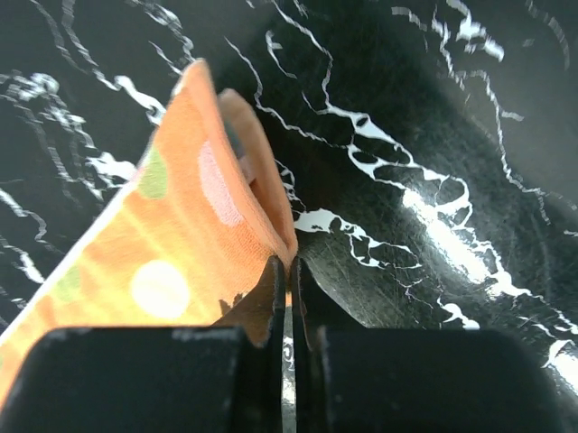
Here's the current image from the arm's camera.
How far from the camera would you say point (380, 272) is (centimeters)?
Looks like 21.6 cm.
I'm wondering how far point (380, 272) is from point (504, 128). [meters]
It's about 0.103 m.
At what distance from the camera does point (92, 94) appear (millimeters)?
231 mm from the camera.
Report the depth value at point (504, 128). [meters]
Maybe 0.181 m.
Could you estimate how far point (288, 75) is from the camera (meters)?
The depth is 0.199 m.
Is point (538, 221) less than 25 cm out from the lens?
yes
